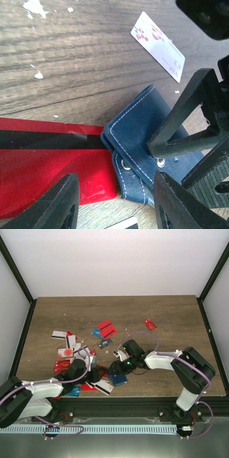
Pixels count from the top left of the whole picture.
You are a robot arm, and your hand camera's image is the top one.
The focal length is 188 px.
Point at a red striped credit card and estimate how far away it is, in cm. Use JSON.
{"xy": [42, 167], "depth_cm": 11.3}
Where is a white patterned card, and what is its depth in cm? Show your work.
Pixel: (159, 43)
Edges: (136, 22), (182, 69)
Apparent size = √((182 - 136)² + (69 - 22)²) = 66 px
Actual size ≈ 8.5 cm
Depth = focal length · actual size / apparent size = 188 · 8.5 / 66 = 24.2 cm
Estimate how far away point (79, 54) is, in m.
0.15
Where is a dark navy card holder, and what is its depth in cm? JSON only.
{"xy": [144, 129], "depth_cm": 15.2}
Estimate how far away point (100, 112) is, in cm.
15.0
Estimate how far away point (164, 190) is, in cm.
7.6
